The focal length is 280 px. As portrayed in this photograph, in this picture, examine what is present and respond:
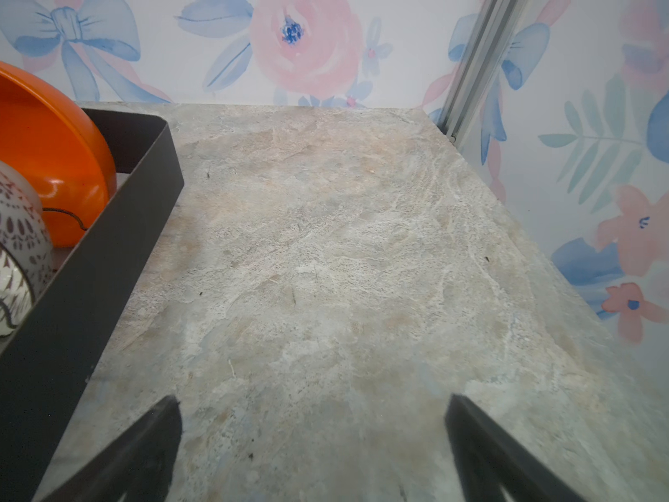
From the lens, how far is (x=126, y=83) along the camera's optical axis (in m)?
0.342

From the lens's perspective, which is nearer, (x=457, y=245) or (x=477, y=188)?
(x=457, y=245)

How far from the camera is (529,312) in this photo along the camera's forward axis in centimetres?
22.9

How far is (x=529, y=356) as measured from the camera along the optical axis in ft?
0.669

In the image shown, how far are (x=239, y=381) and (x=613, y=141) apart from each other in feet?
1.216

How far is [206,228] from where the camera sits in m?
0.234

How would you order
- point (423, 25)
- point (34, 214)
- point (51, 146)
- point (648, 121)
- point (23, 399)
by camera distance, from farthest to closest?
point (423, 25) > point (648, 121) > point (51, 146) > point (34, 214) > point (23, 399)

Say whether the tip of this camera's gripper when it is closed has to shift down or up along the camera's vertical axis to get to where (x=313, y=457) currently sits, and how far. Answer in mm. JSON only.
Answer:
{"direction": "down", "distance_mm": 51}

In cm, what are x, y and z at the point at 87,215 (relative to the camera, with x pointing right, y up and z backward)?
(-18.5, 2.5, -19.6)

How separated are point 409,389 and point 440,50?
419mm

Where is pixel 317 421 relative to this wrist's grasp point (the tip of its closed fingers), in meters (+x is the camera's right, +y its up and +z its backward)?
(-0.002, -0.039, -0.063)

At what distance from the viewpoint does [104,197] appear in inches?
7.06

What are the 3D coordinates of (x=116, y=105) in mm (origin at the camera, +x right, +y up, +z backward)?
(-286, 179, -345)

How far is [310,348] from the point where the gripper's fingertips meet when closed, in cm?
9.0

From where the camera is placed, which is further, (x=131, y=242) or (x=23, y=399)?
(x=131, y=242)

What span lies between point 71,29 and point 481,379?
51.6 centimetres

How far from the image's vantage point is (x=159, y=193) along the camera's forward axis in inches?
7.59

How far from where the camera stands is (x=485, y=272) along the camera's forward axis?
248 millimetres

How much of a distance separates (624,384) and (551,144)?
0.237m

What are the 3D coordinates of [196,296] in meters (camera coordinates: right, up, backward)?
(-0.099, -0.030, -0.193)

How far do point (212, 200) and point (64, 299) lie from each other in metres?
0.157

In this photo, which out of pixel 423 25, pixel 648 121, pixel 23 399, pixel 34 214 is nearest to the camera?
pixel 23 399

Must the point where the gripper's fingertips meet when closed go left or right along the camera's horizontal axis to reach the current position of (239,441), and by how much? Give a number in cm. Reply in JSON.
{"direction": "left", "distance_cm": 4.3}

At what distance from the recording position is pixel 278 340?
0.599ft

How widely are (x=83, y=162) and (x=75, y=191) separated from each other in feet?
0.092

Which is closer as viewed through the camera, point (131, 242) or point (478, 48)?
point (131, 242)

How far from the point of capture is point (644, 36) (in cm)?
25.4
